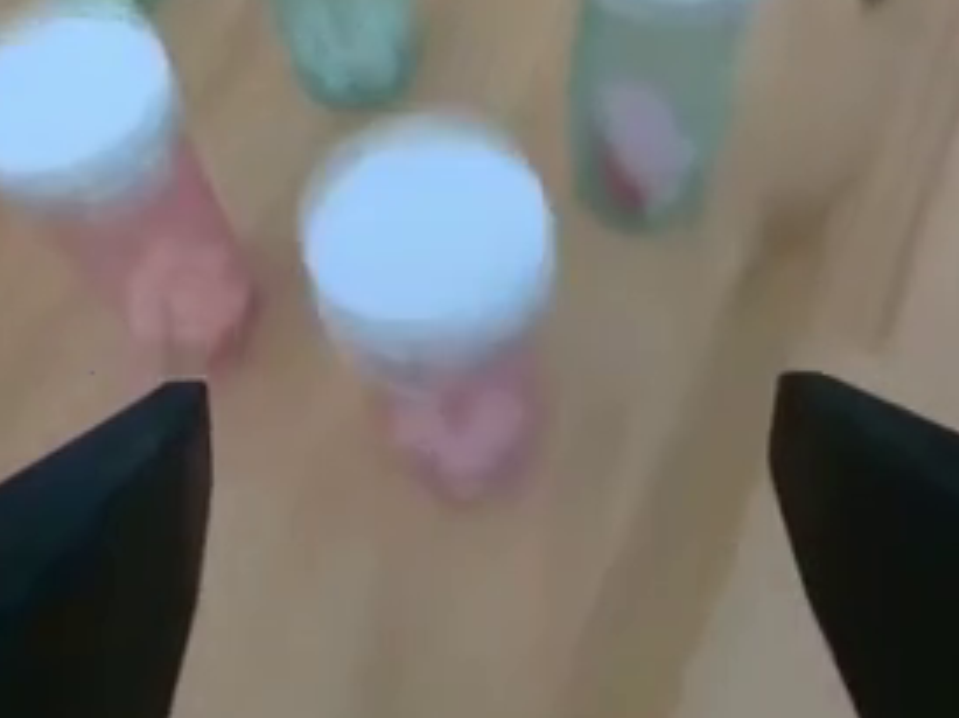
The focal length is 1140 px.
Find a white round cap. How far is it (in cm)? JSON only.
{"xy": [425, 222], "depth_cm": 12.0}
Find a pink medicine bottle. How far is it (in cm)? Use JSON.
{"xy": [68, 96], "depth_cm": 13.2}
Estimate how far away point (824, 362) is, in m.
0.321
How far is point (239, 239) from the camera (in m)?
0.191
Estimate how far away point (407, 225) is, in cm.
12.0
